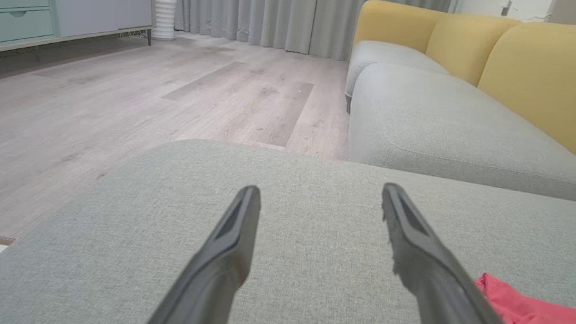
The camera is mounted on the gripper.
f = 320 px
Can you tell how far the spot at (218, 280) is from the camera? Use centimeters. That's 7.4 centimeters.
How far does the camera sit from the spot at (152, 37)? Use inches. 124.8 inches from the camera.
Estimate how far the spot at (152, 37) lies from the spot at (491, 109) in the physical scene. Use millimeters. About 3135 millimeters apart.
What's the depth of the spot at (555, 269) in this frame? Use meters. It's 0.290 meters away.
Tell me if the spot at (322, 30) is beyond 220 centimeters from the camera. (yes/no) yes
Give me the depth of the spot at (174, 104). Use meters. That's 1.691 meters.
